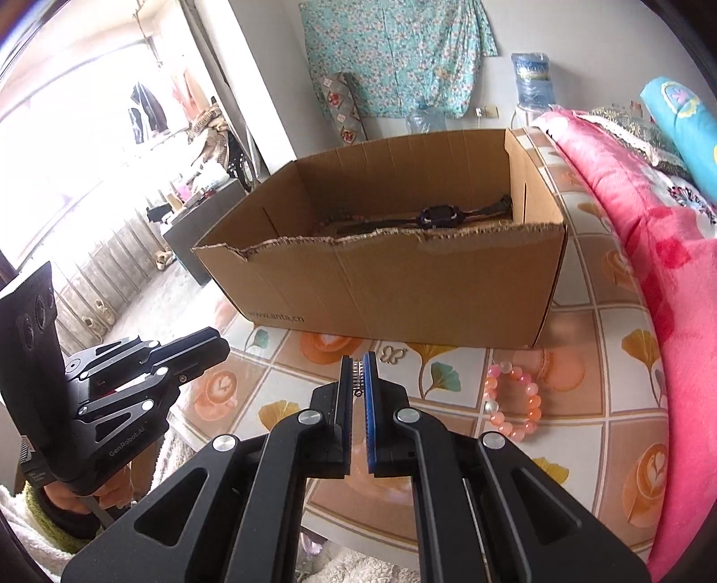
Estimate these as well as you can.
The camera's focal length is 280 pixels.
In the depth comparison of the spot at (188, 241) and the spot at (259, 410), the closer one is the spot at (259, 410).
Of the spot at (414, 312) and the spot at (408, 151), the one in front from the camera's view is the spot at (414, 312).
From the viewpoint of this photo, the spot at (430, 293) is 17.6 centimetres away.
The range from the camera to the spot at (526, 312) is 15.8 centimetres.
